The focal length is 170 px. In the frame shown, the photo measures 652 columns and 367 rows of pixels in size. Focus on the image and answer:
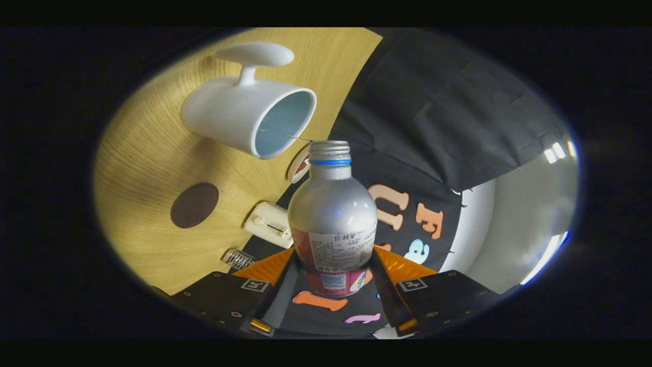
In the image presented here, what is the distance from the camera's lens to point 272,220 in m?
0.481

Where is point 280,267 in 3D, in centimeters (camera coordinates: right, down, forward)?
(-3.6, 6.4, 10.4)

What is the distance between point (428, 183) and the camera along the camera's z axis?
1040 millimetres

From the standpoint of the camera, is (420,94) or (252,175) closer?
(252,175)

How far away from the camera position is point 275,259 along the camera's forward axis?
0.117 m

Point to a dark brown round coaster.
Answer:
(193,205)

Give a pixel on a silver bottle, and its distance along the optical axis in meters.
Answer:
(332, 214), 0.096 meters

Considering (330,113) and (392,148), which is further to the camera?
(392,148)

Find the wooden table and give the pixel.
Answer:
[152, 168]

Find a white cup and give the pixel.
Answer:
[239, 115]

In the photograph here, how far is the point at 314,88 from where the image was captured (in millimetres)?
311

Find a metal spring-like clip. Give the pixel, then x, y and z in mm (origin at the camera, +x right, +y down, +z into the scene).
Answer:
[238,258], at (-312, 264, 455)

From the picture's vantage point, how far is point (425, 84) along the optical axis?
0.508 m

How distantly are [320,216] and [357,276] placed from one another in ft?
0.248

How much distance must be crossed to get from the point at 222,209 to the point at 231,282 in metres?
0.282

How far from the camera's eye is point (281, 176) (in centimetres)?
55.7

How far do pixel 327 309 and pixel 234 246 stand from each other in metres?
0.640

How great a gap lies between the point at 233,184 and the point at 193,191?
0.361ft

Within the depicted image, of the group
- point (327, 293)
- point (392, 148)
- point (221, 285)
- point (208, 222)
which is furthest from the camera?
point (392, 148)

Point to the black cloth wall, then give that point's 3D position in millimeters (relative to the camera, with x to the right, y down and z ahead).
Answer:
(448, 116), at (582, -416, 594)

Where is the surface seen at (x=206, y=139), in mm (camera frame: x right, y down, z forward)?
(-147, -68, 148)

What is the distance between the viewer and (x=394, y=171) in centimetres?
100.5

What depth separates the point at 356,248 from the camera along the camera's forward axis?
10.6 centimetres
